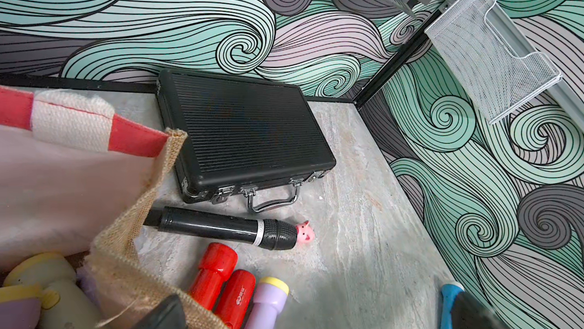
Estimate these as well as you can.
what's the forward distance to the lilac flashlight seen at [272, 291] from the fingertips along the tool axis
Around 18.9 cm forward.
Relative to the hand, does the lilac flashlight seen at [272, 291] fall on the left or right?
Easy: left.
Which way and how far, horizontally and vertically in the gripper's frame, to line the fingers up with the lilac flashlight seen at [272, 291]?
Shift 6.2 cm left and 24.8 cm down.
